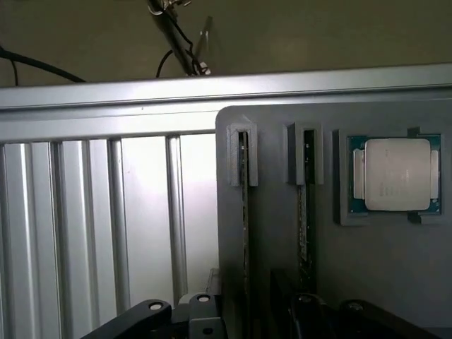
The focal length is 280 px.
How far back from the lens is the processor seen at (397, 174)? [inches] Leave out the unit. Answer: 6.3
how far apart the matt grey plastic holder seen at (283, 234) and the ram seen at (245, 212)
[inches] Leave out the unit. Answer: 1.4
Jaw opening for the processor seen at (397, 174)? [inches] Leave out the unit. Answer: 2.0
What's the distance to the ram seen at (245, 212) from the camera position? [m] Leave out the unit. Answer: 0.155
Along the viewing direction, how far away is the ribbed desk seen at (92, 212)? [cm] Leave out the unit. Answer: 18.9
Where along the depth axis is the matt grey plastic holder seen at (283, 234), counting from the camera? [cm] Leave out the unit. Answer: 17.5
